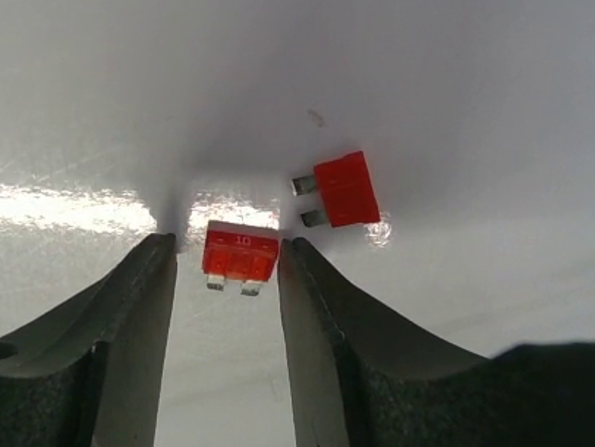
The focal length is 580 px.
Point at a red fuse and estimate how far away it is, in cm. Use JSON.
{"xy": [241, 254], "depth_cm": 14.8}
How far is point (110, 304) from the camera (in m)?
0.095
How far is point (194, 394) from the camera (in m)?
0.183
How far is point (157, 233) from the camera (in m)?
0.149
